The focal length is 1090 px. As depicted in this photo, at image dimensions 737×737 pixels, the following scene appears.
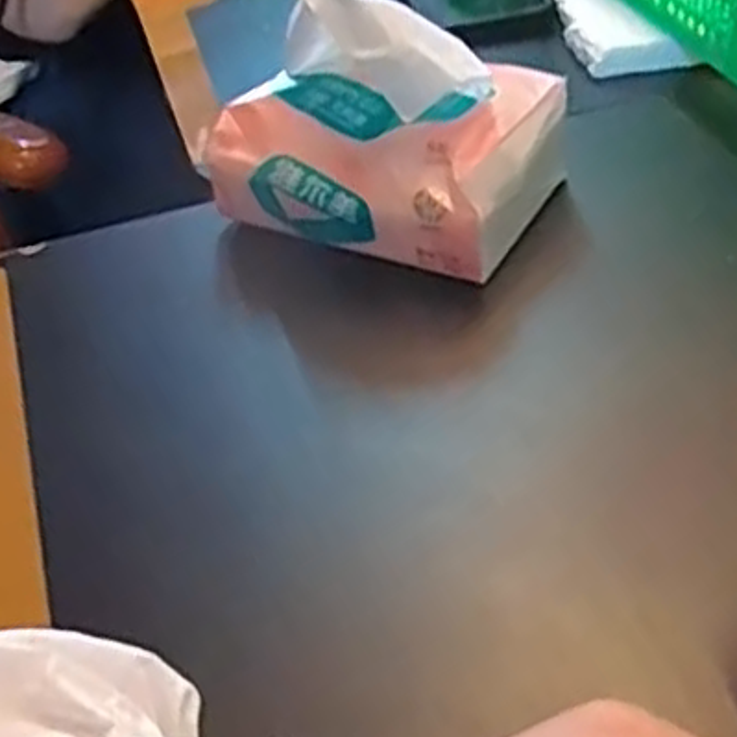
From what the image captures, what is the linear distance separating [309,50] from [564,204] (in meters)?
0.133

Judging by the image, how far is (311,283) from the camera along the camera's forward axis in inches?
18.82

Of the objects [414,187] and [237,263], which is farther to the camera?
[237,263]

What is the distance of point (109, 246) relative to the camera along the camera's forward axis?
0.509m

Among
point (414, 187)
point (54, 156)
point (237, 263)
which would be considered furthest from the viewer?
point (54, 156)

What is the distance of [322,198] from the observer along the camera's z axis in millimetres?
464

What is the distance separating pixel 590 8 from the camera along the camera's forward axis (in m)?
0.621

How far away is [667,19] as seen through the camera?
0.600m

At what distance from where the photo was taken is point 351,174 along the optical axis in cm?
45.6

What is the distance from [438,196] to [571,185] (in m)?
0.092

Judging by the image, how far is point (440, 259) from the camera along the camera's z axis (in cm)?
45.3

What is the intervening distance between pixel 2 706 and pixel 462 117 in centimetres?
29.0

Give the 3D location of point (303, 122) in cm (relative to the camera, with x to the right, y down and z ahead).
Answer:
(-2.7, -10.5, 47.2)

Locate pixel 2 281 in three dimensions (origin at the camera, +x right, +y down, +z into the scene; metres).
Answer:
(-0.164, -0.039, 0.506)

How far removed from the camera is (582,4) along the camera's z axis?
2.046ft

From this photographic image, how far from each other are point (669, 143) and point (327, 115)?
0.172 meters

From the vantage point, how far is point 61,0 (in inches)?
30.64

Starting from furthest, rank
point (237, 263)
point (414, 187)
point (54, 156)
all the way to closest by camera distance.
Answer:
1. point (54, 156)
2. point (237, 263)
3. point (414, 187)

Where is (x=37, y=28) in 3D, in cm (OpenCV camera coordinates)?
(-23.0, -23.7, 78.8)

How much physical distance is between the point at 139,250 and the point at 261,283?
6.0 centimetres

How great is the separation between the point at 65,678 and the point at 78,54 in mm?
826
